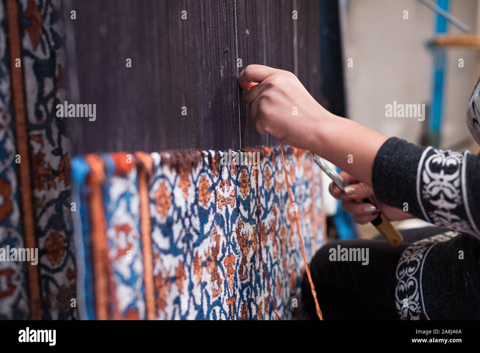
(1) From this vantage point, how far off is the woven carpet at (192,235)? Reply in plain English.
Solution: The woven carpet at (192,235) lies at roughly 809mm from the camera.
